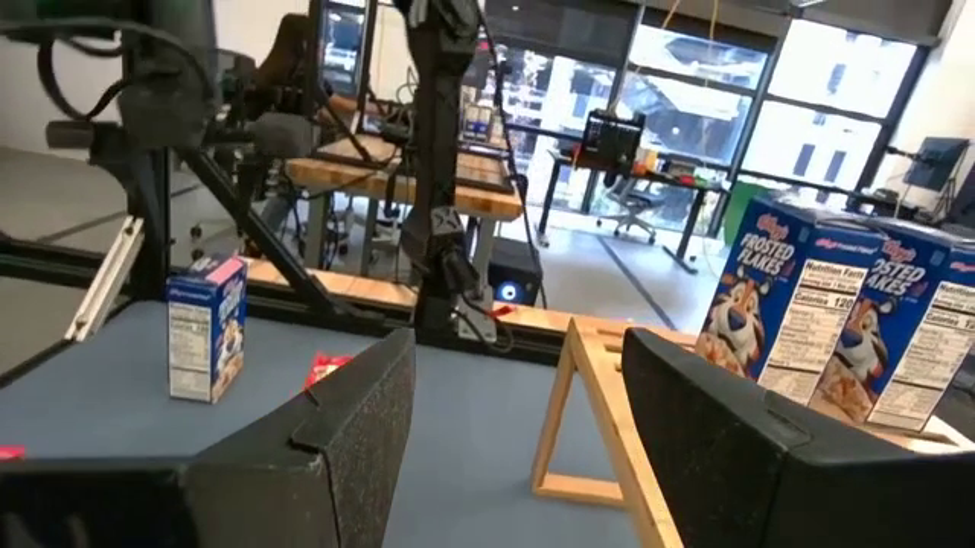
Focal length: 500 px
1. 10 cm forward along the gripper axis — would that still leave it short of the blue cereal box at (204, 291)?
yes
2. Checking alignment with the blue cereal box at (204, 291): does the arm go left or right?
Going by the photo, left.
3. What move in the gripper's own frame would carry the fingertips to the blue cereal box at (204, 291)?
The gripper should go 25.2 cm to the left, 11.1 cm down and 29.7 cm forward.
